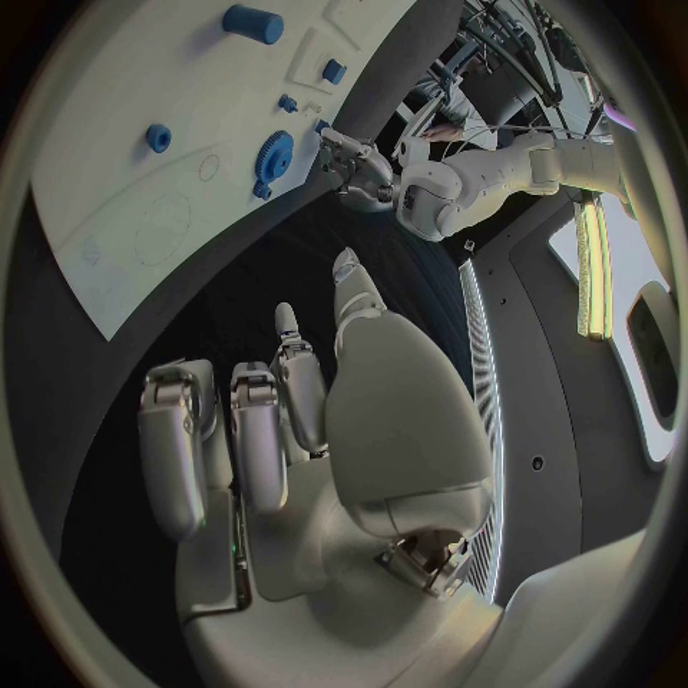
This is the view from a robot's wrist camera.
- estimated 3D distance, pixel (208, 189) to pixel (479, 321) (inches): 85.7
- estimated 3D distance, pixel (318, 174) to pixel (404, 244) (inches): 54.7
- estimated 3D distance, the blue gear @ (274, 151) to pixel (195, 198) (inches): 4.1
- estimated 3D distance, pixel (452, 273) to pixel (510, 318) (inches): 38.6
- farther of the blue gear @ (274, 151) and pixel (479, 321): pixel (479, 321)
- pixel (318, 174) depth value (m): 0.399
